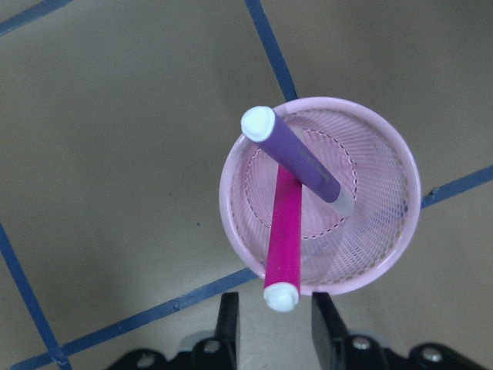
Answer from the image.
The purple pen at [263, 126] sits 0.084 m from the gripper's fingertips.
